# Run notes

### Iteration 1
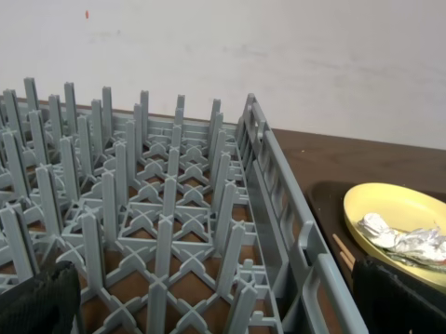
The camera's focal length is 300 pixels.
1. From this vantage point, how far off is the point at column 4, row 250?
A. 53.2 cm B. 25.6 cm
B.
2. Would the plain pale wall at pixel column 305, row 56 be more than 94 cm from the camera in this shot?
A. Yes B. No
B.

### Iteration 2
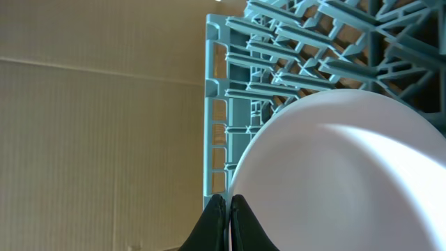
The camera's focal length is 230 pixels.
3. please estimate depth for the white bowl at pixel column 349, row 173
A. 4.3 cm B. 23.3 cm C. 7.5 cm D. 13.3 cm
D.

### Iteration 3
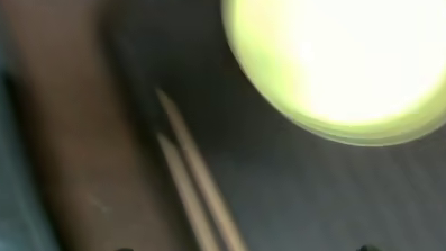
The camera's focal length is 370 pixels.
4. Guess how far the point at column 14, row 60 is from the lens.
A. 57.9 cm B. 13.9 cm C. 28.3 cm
C.

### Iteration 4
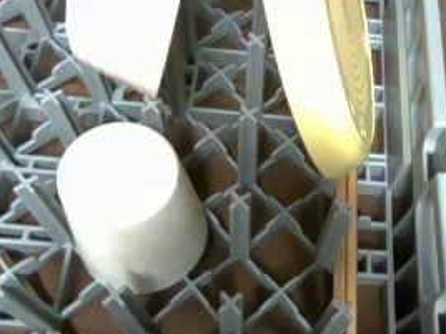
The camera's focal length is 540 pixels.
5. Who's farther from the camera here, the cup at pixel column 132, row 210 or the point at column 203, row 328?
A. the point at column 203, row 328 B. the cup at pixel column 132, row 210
A.
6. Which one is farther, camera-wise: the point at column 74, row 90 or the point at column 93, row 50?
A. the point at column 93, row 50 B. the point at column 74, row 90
B.
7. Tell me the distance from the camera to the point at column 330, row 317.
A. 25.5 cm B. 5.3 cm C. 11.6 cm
A.
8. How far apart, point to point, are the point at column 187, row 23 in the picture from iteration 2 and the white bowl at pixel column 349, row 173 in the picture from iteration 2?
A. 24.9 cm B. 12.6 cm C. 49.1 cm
C.
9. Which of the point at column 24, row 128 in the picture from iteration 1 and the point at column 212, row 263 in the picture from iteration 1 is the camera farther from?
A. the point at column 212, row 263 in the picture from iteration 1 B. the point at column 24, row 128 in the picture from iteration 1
B.
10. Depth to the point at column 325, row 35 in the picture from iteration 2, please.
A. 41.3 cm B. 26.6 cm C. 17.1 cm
B.
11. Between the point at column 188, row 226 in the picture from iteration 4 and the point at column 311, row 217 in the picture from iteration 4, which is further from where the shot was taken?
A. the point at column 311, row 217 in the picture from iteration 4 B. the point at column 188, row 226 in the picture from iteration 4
A.
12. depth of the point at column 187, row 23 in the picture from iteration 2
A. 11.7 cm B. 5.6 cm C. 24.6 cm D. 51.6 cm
D.
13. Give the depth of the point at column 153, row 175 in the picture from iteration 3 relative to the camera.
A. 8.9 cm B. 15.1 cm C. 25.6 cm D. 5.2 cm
C.
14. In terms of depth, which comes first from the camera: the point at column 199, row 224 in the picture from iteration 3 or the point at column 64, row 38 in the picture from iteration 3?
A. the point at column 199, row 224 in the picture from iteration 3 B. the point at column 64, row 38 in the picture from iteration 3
A.
